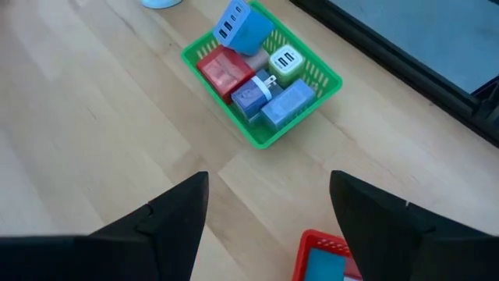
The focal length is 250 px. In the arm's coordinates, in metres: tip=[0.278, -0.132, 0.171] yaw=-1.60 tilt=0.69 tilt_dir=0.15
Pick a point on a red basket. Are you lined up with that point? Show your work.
Red basket: at (316, 239)
Going straight down, the gripper lands at: (282, 208)
Offset right in the picture ≈ 0.031 m
Offset up in the picture ≈ -0.030 m
Picture right, in the arm's axes = (cos(yaw), sin(yaw)) = (cos(-1.60), sin(-1.60)) = (-0.029, -1.000)
Picture up, in the arm's axes = (-sin(yaw), cos(yaw)) = (1.000, -0.029)
Move = offset right · picture right + offset up · picture up = 0.031 · (-0.029, -1.000) + (-0.030) · (1.000, -0.029) = (-0.031, -0.030) m
Goal = tip + move = (0.278, -0.132) + (-0.031, -0.030) = (0.247, -0.162) m
Distance to move = √((-0.031)² + (-0.030)²) = 0.043 m
Lined up (within 0.02 m)? 0.043 ≥ 0.02, so no
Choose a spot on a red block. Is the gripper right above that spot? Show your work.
Red block: at (224, 69)
Going straight down, the gripper lands at: (282, 208)
Offset right in the picture ≈ -0.056 m
Offset up in the picture ≈ 0.143 m
Picture right, in the arm's axes = (cos(yaw), sin(yaw)) = (cos(-1.60), sin(-1.60)) = (-0.029, -1.000)
Picture up, in the arm's axes = (-sin(yaw), cos(yaw)) = (1.000, -0.029)
Move = offset right · picture right + offset up · picture up = -0.056 · (-0.029, -1.000) + 0.143 · (1.000, -0.029) = (0.145, 0.052) m
Goal = tip + move = (0.278, -0.132) + (0.145, 0.052) = (0.423, -0.080) m
Distance to move = √(0.145² + 0.052²) = 0.154 m
Lined up (within 0.02 m)? 0.154 ≥ 0.02, so no
